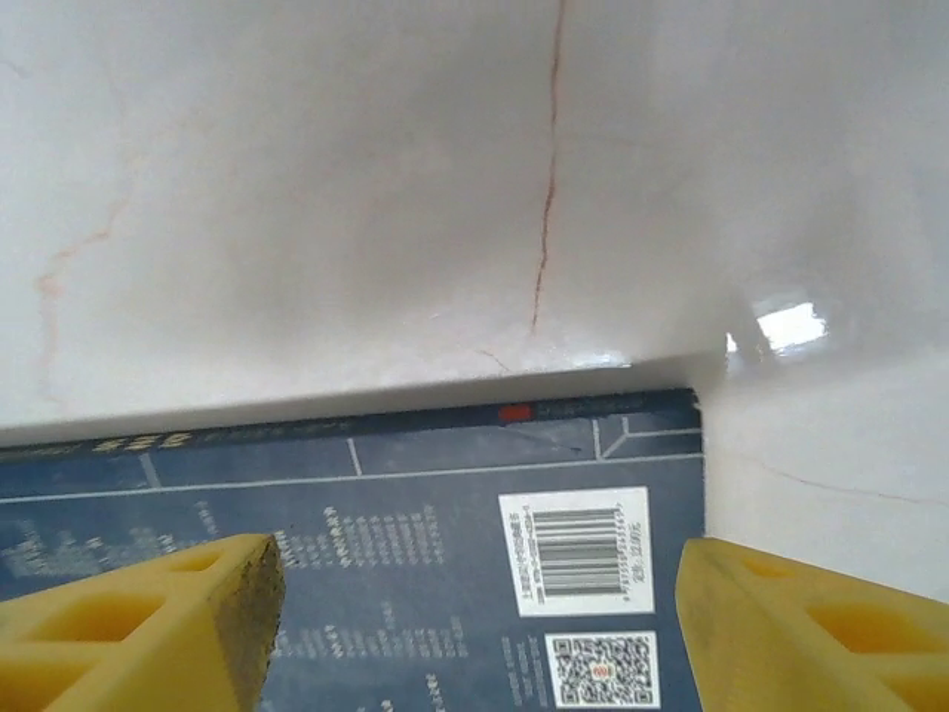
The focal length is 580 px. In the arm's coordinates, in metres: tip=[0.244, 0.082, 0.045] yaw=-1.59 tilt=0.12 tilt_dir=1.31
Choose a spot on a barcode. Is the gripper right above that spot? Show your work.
Barcode: at (574, 552)
Spot straight below the gripper: (495, 462)
Gap right in the picture ≈ 0.017 m
Gap up in the picture ≈ -0.022 m
Picture right, in the arm's axes = (cos(yaw), sin(yaw)) = (cos(-1.59), sin(-1.59)) = (-0.019, -1.000)
Picture up, in the arm's axes = (-sin(yaw), cos(yaw)) = (1.000, -0.019)
Move = gap right × picture right + gap up × picture up = 0.017 × (-0.019, -1.000) + (-0.022) × (1.000, -0.019) = (-0.022, -0.017) m
Target = tip + move = (0.244, 0.082) + (-0.022, -0.017) = (0.222, 0.065) m
Length of the move = √((-0.022)² + (-0.017)²) = 0.028 m
Lined up (within 0.02 m)? 0.028 ≥ 0.02, so no
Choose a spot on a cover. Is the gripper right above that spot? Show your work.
Cover: at (415, 536)
Spot straight below the gripper: (495, 462)
Gap right in the picture ≈ -0.018 m
Gap up in the picture ≈ -0.021 m
Picture right, in the arm's axes = (cos(yaw), sin(yaw)) = (cos(-1.59), sin(-1.59)) = (-0.019, -1.000)
Picture up, in the arm's axes = (-sin(yaw), cos(yaw)) = (1.000, -0.019)
Move = gap right × picture right + gap up × picture up = -0.018 × (-0.019, -1.000) + (-0.021) × (1.000, -0.019) = (-0.021, 0.018) m
Target = tip + move = (0.244, 0.082) + (-0.021, 0.018) = (0.223, 0.100) m
Length of the move = √((-0.021)² + 0.018²) = 0.028 m
Lined up (within 0.02 m)? 0.028 ≥ 0.02, so no
